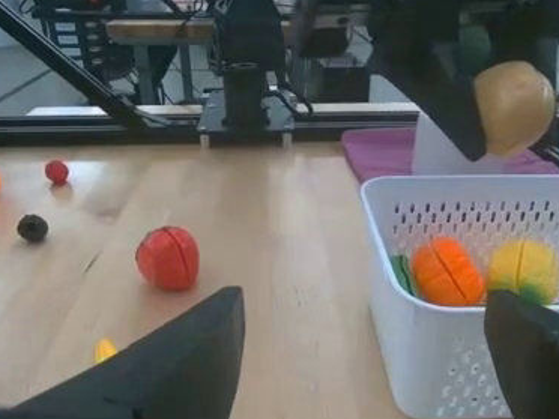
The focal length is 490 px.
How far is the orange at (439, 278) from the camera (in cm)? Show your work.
Actual span: about 3.9 cm
Endpoints: (420, 290), (471, 261)
Apparent span = sqrt((471 - 420)^2 + (290 - 261)^2) = 59 px
Depth = focal length * actual span / apparent span = 490 * 3.9 / 59 = 32.4 cm
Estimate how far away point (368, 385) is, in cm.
29.5
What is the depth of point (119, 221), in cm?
46.8
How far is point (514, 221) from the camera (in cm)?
36.7
